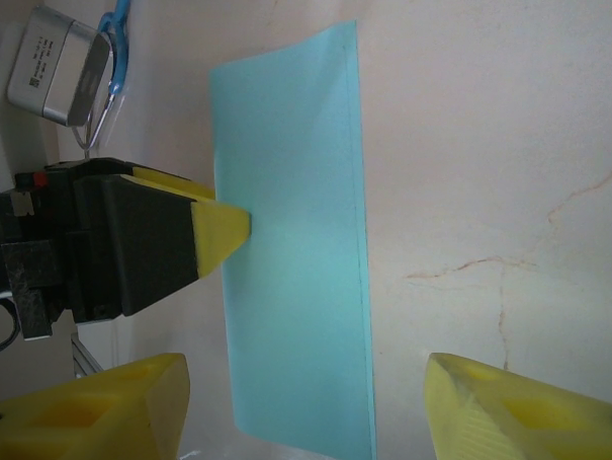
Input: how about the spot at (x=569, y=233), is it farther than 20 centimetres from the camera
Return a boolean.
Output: False
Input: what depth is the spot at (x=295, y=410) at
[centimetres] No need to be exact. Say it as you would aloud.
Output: Twenty-two centimetres
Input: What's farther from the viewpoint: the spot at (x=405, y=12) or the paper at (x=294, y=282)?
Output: The paper at (x=294, y=282)
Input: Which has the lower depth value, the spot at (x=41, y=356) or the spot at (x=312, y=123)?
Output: The spot at (x=312, y=123)
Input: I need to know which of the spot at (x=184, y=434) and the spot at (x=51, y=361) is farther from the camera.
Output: The spot at (x=51, y=361)
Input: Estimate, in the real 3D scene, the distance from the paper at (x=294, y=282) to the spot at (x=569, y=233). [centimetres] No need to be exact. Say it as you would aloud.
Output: Thirteen centimetres
